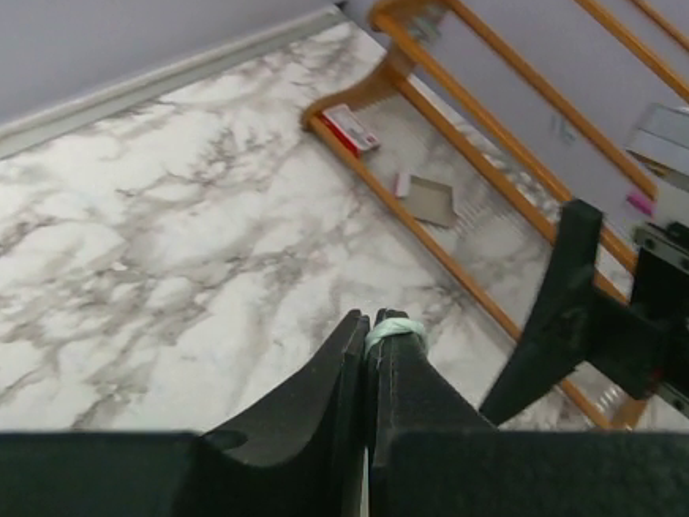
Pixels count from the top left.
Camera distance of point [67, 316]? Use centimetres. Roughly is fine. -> 51 cm
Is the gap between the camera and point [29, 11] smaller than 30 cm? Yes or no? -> no
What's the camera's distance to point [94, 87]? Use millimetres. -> 650 mm
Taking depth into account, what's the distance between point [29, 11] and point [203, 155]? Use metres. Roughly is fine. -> 0.19 m
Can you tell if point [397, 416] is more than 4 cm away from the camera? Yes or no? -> yes
